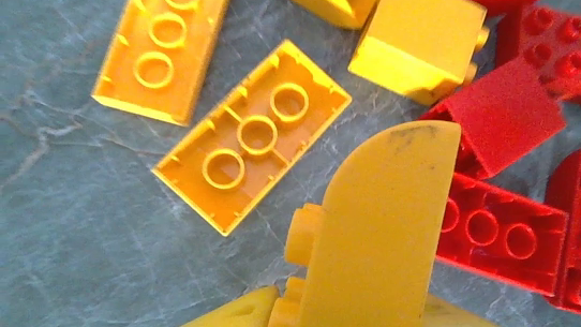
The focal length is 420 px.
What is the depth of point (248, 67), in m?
0.168
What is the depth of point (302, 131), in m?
0.149
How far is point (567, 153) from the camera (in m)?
0.189
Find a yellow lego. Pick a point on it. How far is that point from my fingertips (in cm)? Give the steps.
Where the fingertips would meet: at (343, 312), depth ≈ 9.4 cm
Yellow lego: at (425, 31), depth ≈ 15.0 cm
Forward = object depth - fingertip depth = 15.0 - 9.4 = 5.6 cm
Right of the fingertips ≈ 3.0 cm
Down from the fingertips ≈ -7.9 cm
Straight-line distance = √(forward² + right² + down²) = √(5.6² + 3.0² + (-7.9)²) = 10.1 cm
